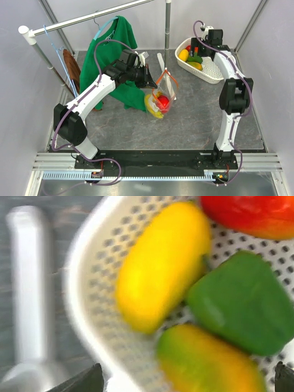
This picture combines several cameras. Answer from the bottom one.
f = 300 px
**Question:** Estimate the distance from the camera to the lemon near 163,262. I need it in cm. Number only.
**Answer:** 24.9

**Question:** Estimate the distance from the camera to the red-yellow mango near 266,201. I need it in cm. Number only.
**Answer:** 24.3

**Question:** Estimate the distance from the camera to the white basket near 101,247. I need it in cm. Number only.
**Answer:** 24.2

